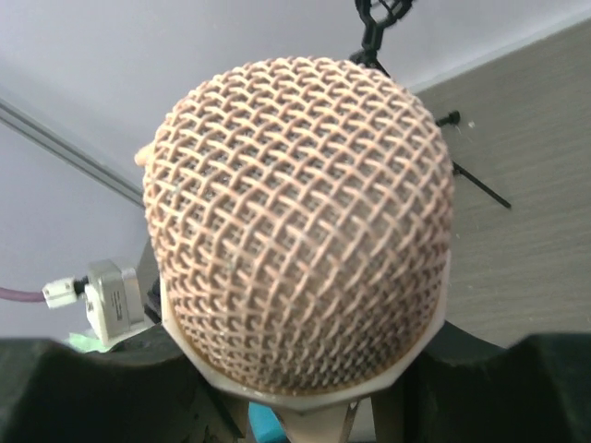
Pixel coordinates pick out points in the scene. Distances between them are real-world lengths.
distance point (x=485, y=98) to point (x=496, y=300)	27.9 centimeters
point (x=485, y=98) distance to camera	50.8 centimeters
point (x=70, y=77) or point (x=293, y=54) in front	point (x=293, y=54)
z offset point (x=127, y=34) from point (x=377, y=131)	57.8 centimeters
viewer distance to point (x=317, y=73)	6.7 centimeters
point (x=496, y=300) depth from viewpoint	37.2 centimeters
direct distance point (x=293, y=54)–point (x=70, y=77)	41.0 centimeters
